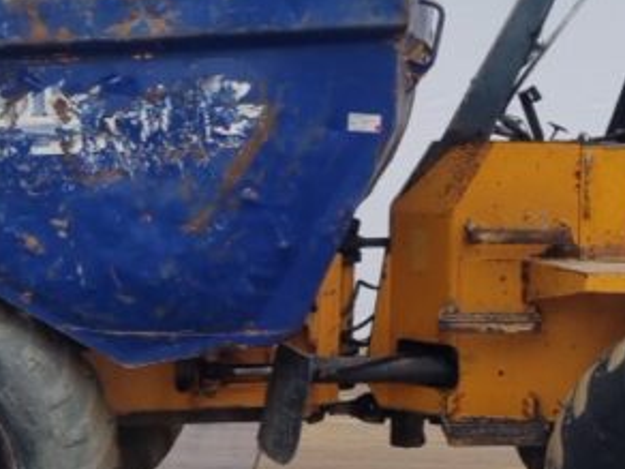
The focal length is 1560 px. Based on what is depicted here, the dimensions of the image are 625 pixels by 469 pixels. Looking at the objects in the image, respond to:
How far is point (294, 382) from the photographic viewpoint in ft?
18.1

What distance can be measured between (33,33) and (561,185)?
190 cm

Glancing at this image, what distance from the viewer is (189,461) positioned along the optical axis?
8729 mm

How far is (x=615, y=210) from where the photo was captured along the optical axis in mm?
5465

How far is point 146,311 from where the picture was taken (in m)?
5.19

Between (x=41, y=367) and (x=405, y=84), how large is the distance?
1.51m

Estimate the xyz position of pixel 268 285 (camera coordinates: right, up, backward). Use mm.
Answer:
(-145, -170, -5186)

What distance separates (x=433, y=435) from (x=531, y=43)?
459cm

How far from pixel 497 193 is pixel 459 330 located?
511mm

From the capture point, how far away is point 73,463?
5110 millimetres

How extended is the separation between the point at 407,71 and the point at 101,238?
1.16 meters

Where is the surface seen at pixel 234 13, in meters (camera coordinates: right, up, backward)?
(-0.25, 0.72, -5.08)

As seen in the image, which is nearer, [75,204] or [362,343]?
[75,204]

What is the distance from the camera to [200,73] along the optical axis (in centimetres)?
512

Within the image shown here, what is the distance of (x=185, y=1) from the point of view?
5.09 m

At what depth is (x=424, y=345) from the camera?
19.0ft

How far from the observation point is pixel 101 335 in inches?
205

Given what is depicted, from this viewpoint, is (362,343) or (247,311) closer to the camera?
(247,311)

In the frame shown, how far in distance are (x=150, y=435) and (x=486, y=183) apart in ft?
6.41

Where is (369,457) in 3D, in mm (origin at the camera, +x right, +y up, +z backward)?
(330, -1288, -9069)
